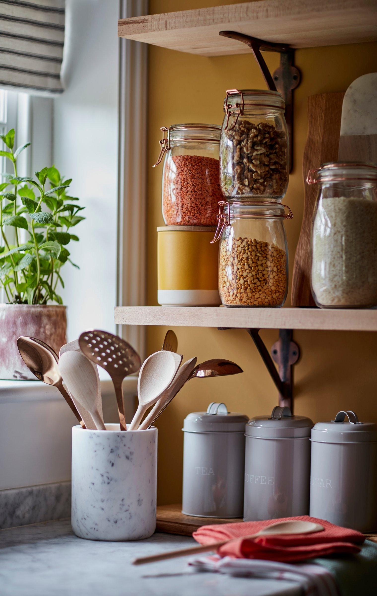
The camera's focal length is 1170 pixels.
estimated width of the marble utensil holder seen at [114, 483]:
0.12 m
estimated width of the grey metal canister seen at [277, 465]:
0.10 m
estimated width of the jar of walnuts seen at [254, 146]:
0.10 m
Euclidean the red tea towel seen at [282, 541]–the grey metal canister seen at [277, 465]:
0.21 m
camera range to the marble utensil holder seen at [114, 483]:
1.72 m
